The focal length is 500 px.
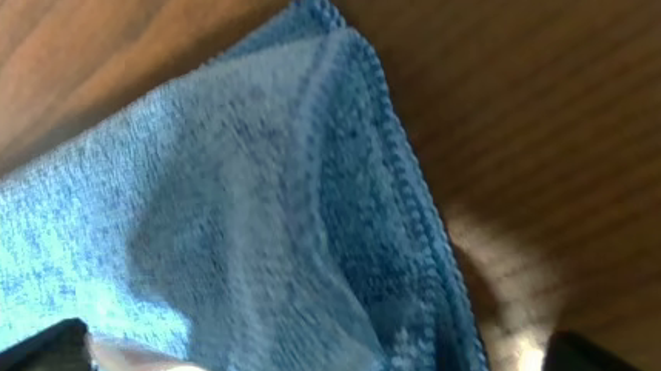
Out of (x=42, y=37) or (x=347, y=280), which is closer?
(x=347, y=280)

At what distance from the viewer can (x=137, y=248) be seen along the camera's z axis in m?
0.117

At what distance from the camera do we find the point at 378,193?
0.096 metres

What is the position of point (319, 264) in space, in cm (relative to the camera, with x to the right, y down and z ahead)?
(-0.2, 1.4, 9.0)

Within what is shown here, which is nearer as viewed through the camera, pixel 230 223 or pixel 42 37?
pixel 230 223

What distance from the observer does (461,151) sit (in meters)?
0.098

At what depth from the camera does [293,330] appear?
0.091 meters

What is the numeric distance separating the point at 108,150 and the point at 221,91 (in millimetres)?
36

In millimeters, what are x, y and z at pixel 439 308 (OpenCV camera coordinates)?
(20, 23, 94)

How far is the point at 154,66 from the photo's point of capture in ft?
0.427

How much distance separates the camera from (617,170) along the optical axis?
8.6 cm

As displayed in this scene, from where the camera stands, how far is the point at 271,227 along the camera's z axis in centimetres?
9.3

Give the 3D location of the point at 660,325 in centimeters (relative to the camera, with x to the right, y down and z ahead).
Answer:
(5.7, 2.4, 8.8)

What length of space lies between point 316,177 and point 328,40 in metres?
0.026

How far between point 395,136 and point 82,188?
0.079 m

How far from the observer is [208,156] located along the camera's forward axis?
101 millimetres

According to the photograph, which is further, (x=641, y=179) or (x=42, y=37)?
(x=42, y=37)

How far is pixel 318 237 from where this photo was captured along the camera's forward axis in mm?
90

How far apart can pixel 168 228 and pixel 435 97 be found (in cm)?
6.4

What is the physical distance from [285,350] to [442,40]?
6.5cm

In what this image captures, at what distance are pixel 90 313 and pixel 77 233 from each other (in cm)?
2.2
